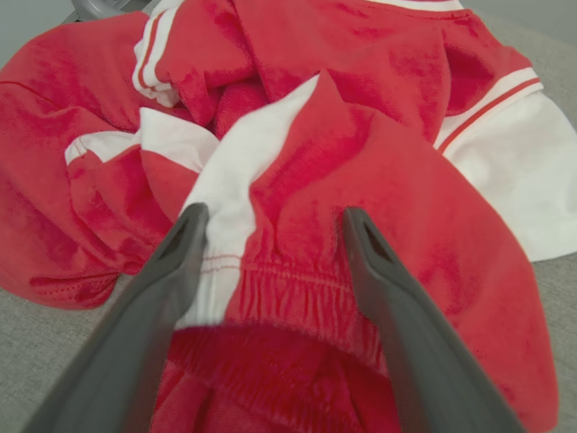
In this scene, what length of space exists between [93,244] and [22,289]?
0.037 metres

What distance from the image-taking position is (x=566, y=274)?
17.0 centimetres

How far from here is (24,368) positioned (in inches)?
5.07

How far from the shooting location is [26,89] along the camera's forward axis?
5.88 inches

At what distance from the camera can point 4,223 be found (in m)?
0.138

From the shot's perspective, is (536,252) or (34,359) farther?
(536,252)

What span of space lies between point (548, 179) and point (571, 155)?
2.1 cm

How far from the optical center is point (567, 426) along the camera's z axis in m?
0.146

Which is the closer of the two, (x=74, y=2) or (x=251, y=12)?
(x=251, y=12)

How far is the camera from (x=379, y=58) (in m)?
0.163

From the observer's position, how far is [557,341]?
0.517ft

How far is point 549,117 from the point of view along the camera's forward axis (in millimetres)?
199

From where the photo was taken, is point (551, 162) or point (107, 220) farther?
point (551, 162)

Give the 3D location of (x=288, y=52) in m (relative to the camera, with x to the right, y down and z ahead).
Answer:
(0.000, -0.076, 0.153)

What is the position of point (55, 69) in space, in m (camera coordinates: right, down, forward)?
(-0.117, -0.074, 0.157)

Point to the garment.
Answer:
(362, 49)

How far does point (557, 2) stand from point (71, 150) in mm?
584
